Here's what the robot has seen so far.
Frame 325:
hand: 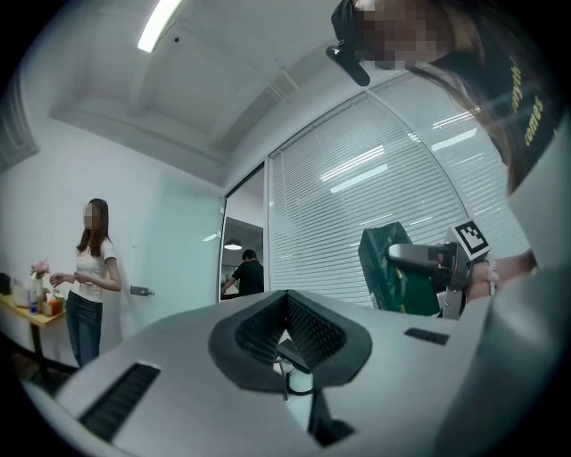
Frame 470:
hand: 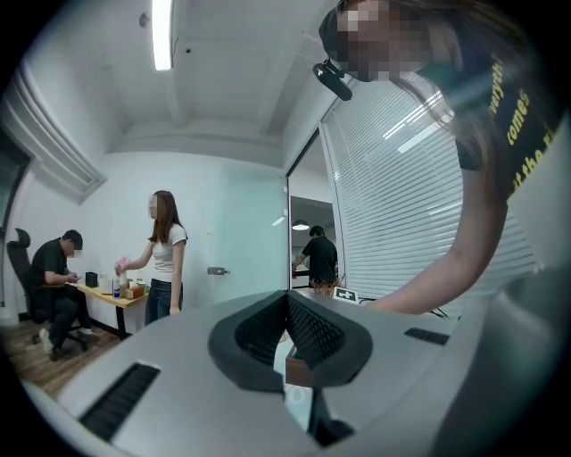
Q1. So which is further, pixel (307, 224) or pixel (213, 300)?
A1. pixel (307, 224)

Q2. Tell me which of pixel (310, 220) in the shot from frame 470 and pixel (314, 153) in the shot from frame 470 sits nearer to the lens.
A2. pixel (314, 153) in the shot from frame 470

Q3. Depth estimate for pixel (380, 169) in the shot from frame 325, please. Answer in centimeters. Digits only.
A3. 58.5

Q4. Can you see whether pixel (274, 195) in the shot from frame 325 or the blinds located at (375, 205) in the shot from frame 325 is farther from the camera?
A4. pixel (274, 195) in the shot from frame 325

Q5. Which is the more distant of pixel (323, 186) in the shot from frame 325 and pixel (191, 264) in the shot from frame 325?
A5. pixel (191, 264) in the shot from frame 325

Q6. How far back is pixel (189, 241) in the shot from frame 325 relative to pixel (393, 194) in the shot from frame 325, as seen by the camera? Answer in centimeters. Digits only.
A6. 81.9

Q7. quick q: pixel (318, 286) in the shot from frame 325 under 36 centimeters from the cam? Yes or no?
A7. No.

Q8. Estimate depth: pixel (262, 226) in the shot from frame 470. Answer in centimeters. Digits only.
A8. 162.8

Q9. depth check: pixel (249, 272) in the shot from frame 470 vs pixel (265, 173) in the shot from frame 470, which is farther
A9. pixel (265, 173) in the shot from frame 470

